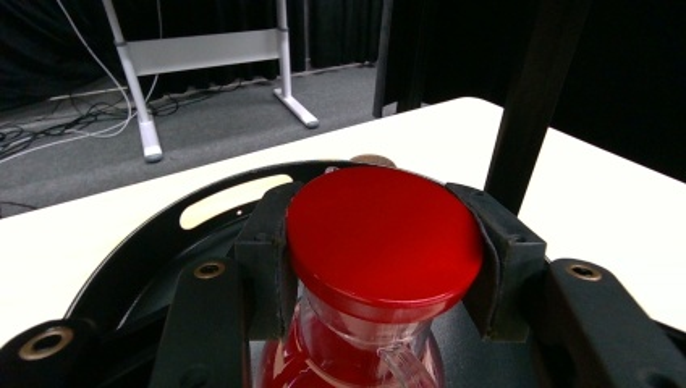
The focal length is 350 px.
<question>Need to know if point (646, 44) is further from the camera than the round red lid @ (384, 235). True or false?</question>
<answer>True</answer>
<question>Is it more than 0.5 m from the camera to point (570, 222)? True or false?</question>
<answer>False</answer>
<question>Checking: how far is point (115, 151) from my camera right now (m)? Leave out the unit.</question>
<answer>1.557</answer>
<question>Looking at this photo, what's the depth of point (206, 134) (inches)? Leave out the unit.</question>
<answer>67.0</answer>
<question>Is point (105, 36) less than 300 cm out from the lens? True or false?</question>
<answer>True</answer>
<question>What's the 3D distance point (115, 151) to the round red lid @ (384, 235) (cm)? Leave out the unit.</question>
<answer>181.0</answer>
